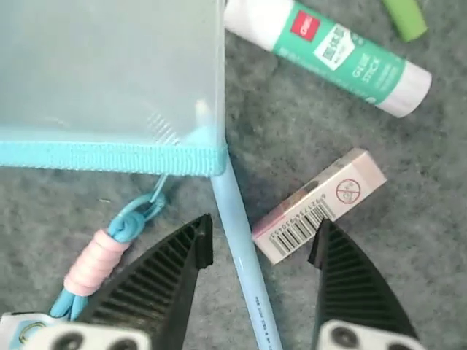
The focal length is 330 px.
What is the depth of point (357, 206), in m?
0.152
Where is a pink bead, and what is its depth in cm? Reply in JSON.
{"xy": [95, 258], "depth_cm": 14.4}
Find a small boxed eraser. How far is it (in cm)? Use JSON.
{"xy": [319, 206], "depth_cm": 13.7}
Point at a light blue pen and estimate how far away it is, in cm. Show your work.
Location: (244, 255)
Endpoints: (232, 257), (255, 251)
Size in pixels = sqrt((255 - 232)^2 + (257 - 251)^2) = 24 px
Physical size: about 1.1 cm
Distance from the camera = focal length * physical size / size in pixels = 330 * 1.1 / 24 = 15.1 cm
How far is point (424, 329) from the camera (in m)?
0.162
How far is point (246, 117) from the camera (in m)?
0.145
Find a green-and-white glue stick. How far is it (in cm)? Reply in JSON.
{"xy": [328, 55], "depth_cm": 12.7}
